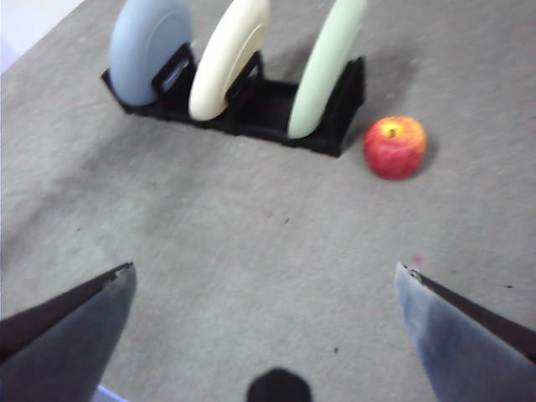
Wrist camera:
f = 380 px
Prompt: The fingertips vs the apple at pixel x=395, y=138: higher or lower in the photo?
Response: Lower.

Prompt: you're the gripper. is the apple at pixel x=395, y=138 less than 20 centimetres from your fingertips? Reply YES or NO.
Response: NO.

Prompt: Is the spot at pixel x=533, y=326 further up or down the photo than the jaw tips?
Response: Down.

